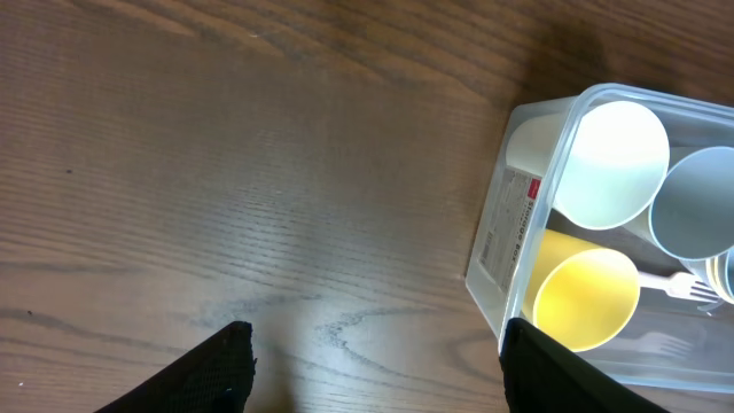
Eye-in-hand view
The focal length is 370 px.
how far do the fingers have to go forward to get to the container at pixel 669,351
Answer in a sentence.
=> The along-axis distance from the fingertips to the container at pixel 669,351 works out to 0.208m.
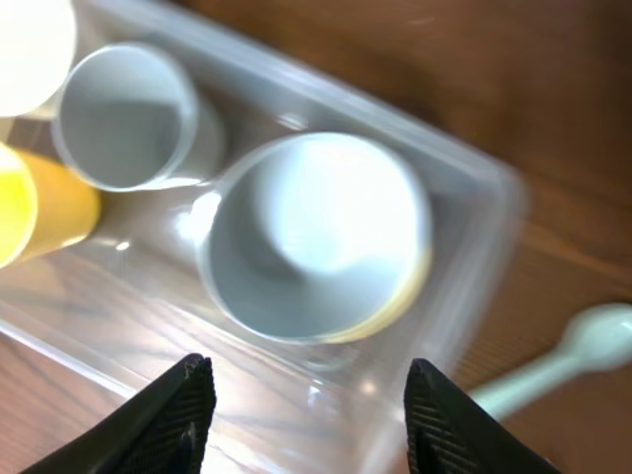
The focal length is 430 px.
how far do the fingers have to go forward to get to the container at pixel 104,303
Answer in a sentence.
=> The along-axis distance from the fingertips to the container at pixel 104,303 works out to 0.200m.
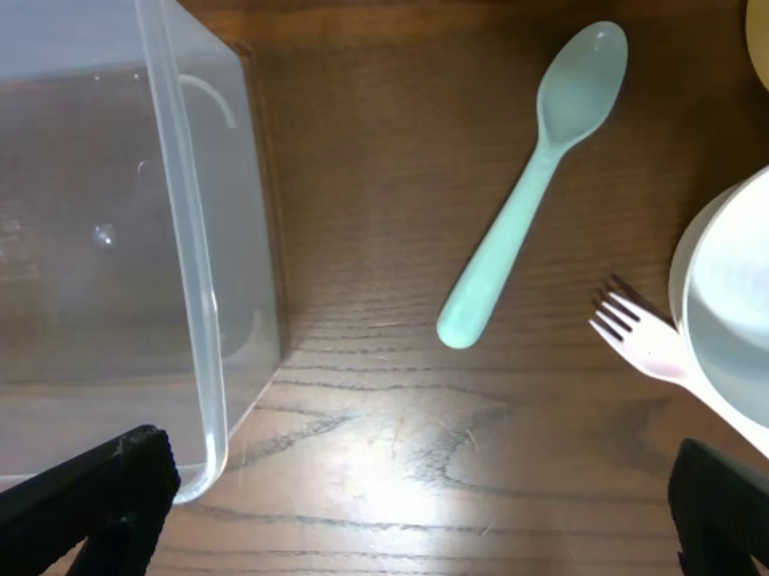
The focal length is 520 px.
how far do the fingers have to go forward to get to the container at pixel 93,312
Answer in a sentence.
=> The along-axis distance from the fingertips to the container at pixel 93,312 works out to 0.170m.
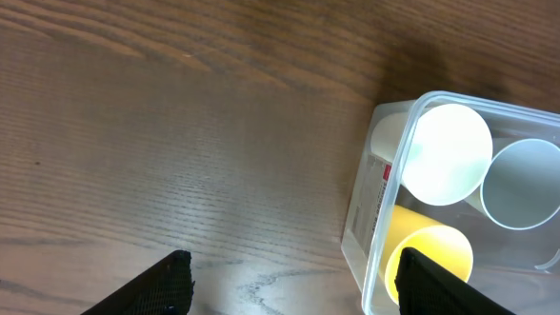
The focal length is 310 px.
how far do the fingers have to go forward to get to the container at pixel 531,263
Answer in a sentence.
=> The along-axis distance from the fingertips to the container at pixel 531,263 works out to 0.208m.
